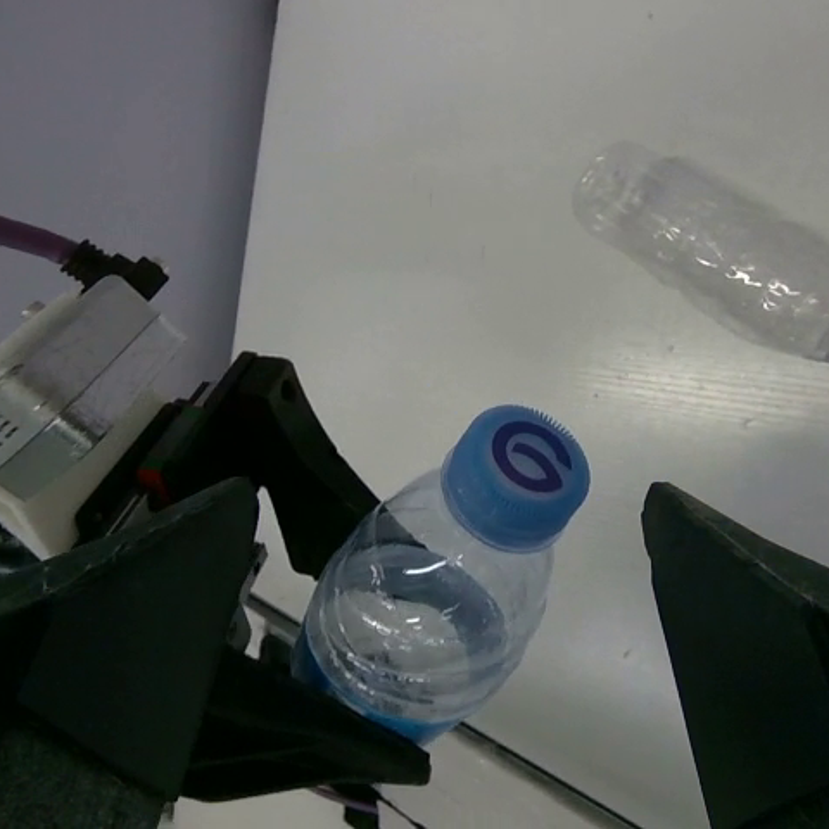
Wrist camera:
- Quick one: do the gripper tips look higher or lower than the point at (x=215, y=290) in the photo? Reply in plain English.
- In the photo, the gripper tips appear lower than the point at (x=215, y=290).
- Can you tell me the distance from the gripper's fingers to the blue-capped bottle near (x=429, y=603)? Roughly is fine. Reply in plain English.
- That's about 5 cm.
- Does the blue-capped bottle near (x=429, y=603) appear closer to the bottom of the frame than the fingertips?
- Yes.
